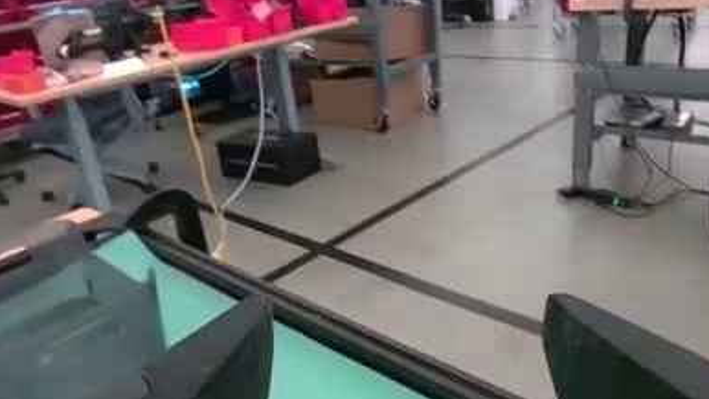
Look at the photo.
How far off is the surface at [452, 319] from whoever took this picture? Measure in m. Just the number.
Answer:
1.895
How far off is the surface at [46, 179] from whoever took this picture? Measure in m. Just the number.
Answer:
3.541
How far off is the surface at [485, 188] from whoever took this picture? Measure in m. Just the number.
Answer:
2.785
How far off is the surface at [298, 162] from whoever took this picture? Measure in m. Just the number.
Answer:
3.091
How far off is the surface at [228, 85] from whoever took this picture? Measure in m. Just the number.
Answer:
4.335
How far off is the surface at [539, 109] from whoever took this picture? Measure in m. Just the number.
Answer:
3.750
